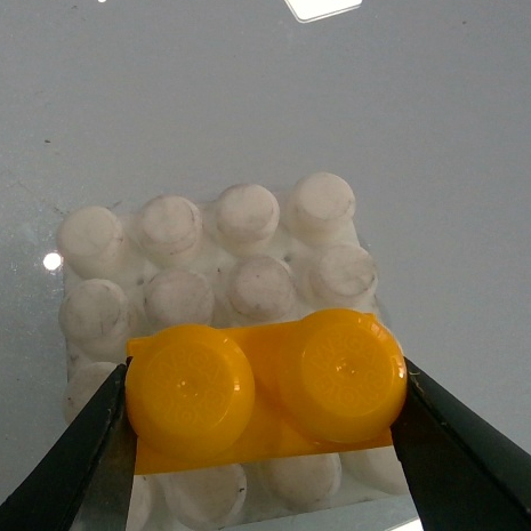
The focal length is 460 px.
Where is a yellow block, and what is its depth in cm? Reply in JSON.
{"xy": [314, 385], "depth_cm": 8.5}
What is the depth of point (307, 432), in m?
0.092
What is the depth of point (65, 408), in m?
0.154
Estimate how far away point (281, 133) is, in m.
0.224
